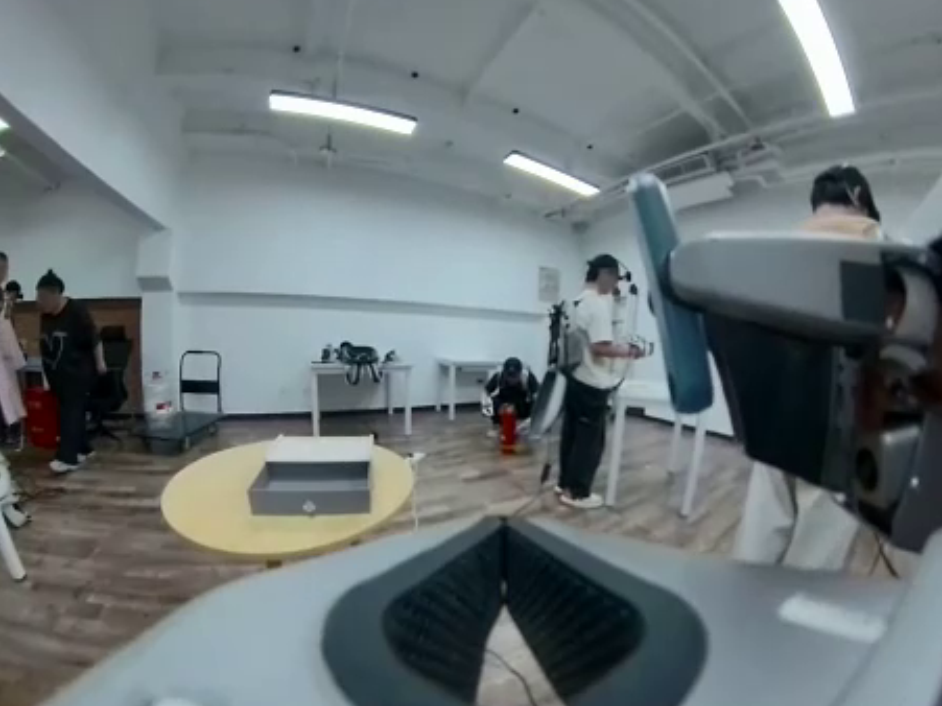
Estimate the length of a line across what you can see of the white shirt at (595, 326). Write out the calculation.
Real size ≈ 53.3 cm
Endpoints: (594, 291), (597, 387)
Apparent size = √((597 − 594)² + (387 − 291)²) = 96 px
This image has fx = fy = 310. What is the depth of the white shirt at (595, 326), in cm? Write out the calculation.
Depth = focal length × real size ÷ apparent size = 310 × 53.3 ÷ 96 = 172.1 cm
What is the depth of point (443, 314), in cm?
379.5
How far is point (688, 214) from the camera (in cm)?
318.2
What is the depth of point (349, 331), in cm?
330.4
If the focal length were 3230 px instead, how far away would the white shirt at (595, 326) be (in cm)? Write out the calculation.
Depth = focal length × real size ÷ apparent size = 3230 × 53.3 ÷ 96 = 1793.3 cm
